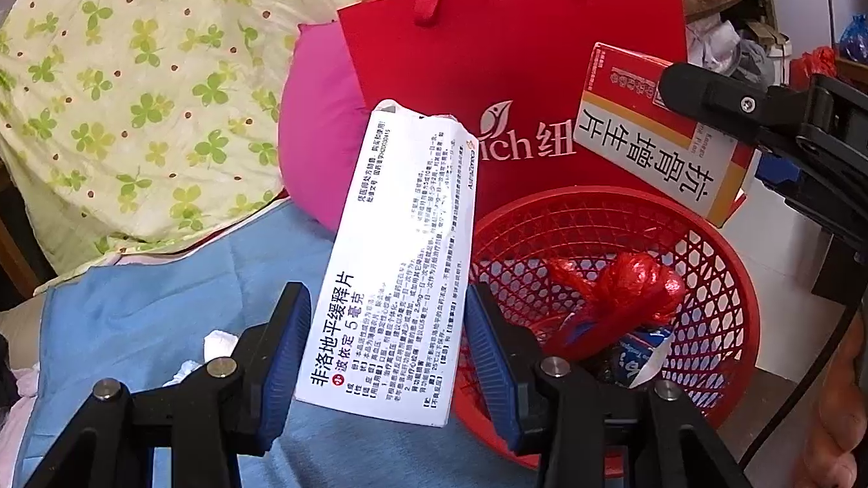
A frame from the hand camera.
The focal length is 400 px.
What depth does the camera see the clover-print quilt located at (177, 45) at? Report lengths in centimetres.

~95.1 centimetres

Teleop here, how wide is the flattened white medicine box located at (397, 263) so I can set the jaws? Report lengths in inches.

~1.6 inches

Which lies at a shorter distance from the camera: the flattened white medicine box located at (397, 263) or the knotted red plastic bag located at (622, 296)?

the flattened white medicine box

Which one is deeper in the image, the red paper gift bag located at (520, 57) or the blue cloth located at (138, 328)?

the blue cloth

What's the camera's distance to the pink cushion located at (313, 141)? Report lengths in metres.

~0.607 metres

